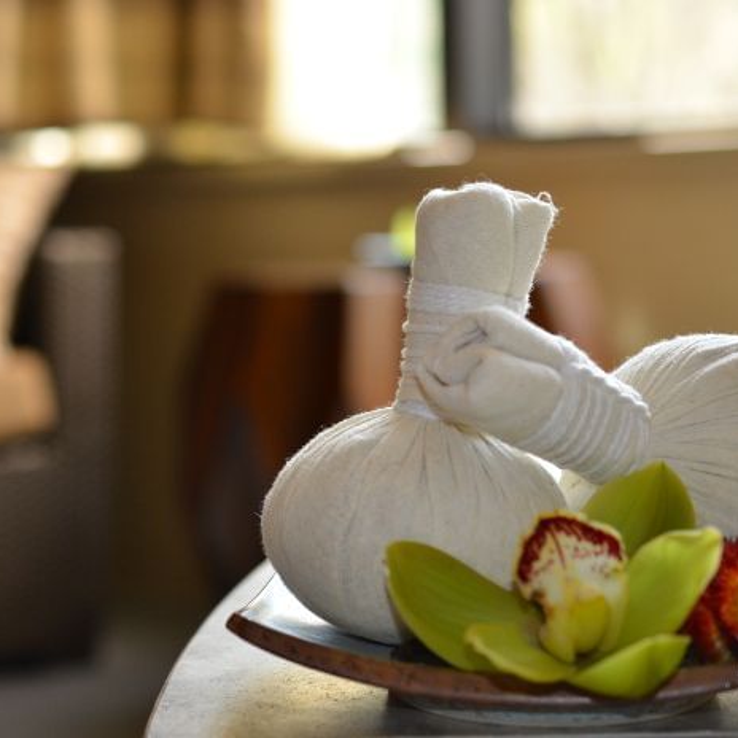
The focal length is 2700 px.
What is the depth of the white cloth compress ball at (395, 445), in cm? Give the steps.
Endpoints: (548, 196), (325, 621)
True size ≈ 15.3 cm
Size in pixels = √((548 - 325)² + (621 - 196)²) = 480 px
Depth = focal length × true size / size in pixels = 2700 × 15.3 / 480 = 86.1 cm
